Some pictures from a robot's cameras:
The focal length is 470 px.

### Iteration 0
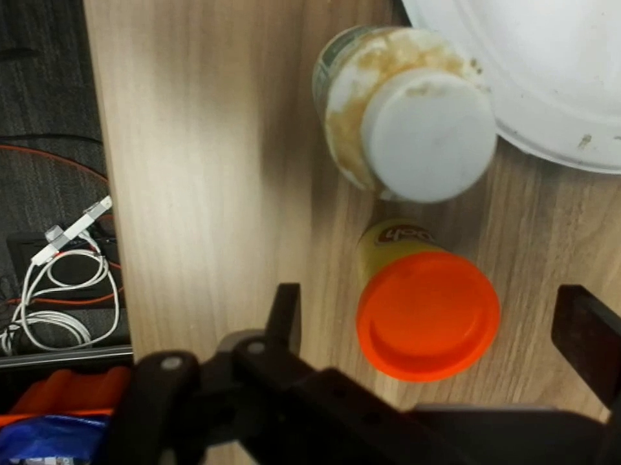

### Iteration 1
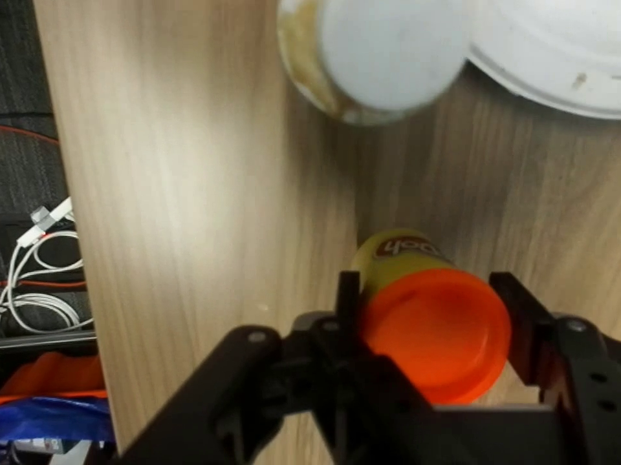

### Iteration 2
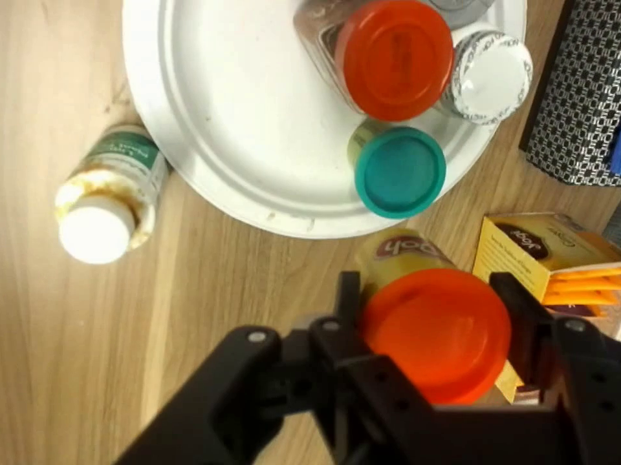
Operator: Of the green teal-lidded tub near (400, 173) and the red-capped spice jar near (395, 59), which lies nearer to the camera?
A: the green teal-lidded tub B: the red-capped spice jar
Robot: B
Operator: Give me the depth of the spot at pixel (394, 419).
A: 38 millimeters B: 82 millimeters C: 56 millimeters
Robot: B
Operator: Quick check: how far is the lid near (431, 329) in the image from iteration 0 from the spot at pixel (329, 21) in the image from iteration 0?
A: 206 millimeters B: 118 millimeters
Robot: B
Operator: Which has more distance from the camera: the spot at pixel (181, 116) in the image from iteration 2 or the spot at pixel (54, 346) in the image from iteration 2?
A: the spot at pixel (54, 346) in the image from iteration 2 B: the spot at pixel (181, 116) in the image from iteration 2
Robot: A
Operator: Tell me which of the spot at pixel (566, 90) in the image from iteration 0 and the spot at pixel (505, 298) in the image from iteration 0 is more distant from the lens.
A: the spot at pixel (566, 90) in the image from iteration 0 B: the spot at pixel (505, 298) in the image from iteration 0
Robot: B
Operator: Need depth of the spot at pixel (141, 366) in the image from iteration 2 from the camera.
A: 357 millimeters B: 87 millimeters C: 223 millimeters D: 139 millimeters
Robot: A
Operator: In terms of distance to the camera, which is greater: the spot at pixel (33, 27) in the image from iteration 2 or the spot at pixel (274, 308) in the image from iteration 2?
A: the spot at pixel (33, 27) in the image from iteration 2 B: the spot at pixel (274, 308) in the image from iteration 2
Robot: B
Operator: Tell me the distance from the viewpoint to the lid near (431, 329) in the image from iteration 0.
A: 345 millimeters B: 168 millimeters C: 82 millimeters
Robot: B
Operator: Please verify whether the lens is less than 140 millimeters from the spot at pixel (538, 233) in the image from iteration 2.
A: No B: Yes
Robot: A
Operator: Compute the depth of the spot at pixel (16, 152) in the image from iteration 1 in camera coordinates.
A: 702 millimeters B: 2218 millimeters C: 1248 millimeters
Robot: C
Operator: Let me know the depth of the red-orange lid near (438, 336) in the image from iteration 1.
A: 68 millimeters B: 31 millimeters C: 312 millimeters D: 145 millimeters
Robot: D
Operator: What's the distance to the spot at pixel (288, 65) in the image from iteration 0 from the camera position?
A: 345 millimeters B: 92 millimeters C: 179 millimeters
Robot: C
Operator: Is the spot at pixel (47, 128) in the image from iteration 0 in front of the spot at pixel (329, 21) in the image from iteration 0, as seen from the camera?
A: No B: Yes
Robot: A
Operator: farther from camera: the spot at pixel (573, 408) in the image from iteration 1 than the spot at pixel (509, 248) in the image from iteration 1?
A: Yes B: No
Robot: B
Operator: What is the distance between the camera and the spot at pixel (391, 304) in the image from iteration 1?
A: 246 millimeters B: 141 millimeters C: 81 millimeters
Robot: B
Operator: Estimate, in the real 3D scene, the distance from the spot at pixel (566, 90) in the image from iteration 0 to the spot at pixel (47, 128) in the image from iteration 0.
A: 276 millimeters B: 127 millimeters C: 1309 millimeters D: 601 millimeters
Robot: C
